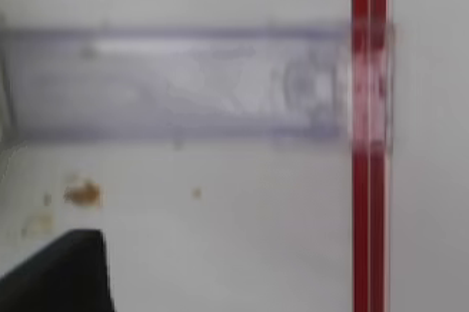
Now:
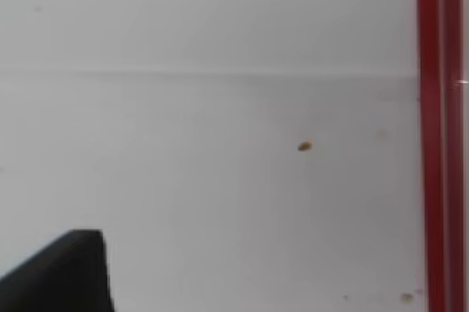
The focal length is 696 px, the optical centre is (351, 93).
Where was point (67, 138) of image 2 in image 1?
out of view
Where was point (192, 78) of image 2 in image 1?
out of view
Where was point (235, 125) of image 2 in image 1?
out of view
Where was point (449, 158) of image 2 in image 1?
out of view
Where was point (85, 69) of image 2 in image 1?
out of view
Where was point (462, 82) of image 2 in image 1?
out of view
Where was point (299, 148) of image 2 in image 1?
out of view
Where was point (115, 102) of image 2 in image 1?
out of view
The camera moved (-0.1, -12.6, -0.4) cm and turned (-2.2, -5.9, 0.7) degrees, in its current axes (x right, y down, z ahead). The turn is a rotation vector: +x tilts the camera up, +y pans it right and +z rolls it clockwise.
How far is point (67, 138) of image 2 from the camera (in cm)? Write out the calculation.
In image 1: out of view, so can't triangulate
Depth ≈ 18.4 cm
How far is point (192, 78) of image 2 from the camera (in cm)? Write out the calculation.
In image 1: out of view, so can't triangulate
Depth ≈ 17.5 cm
